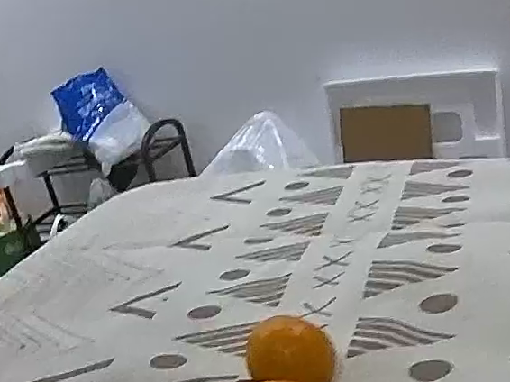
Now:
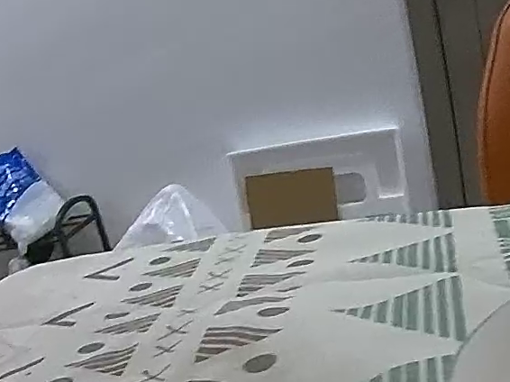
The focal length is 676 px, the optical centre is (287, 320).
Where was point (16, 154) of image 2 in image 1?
[102, 74]
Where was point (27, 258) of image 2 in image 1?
[110, 179]
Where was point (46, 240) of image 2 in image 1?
[130, 161]
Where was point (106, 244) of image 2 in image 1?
[191, 169]
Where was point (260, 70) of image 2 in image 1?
[360, 2]
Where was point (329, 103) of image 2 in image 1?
[429, 40]
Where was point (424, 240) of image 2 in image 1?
out of view
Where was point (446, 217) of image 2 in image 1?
out of view
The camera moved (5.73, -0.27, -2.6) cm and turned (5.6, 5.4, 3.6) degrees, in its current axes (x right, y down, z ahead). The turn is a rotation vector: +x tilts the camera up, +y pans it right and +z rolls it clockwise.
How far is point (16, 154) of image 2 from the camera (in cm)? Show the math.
In image 1: (102, 74)
Lens distortion: too large to triangulate
Depth ~ 193.0 cm
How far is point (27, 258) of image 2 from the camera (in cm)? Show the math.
In image 1: (110, 179)
Lens distortion: too large to triangulate
Depth ~ 196.7 cm
